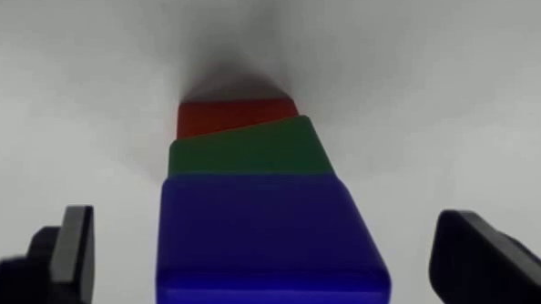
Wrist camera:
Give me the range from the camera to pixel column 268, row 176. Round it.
Roughly 17 cm.

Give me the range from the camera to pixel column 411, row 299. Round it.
Roughly 34 cm.

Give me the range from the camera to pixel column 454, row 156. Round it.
Roughly 30 cm.

